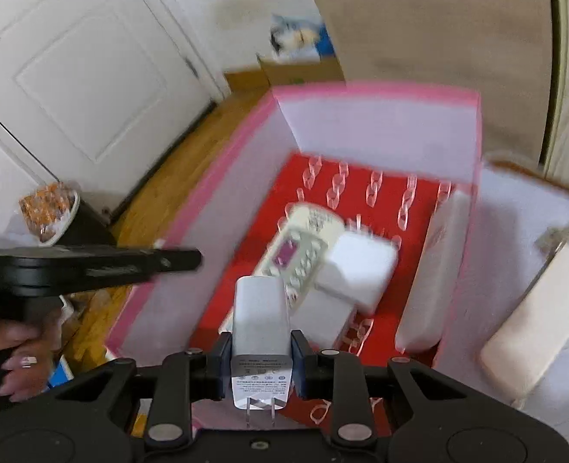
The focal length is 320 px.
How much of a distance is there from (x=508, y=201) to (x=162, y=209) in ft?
3.555

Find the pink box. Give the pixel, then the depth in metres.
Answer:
[220,162], 0.279 metres

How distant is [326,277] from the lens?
260 mm

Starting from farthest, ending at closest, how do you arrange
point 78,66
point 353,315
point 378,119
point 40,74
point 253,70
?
point 253,70
point 78,66
point 40,74
point 378,119
point 353,315

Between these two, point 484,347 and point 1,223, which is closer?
point 484,347

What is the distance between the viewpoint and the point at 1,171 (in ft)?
2.622

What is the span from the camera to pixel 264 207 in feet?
1.083

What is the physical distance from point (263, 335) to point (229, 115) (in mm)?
1370

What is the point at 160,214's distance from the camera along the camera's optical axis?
43.35 inches

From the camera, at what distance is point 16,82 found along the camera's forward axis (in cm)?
74.8

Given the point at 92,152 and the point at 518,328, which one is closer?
the point at 518,328

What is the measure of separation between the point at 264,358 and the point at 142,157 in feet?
4.396

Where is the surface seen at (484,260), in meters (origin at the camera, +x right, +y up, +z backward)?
(0.179, -0.021, -0.247)

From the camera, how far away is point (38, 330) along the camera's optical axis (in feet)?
0.478

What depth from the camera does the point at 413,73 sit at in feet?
1.843

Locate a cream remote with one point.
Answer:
(545, 325)

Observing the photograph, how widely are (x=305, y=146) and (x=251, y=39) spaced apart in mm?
1090

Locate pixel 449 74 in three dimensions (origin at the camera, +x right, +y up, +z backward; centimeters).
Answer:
(32.0, 30.9, -50.7)

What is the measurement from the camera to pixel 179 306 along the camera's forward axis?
0.858 feet

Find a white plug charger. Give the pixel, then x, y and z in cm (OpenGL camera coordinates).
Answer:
[260, 324], at (-1.0, -3.8, -12.7)
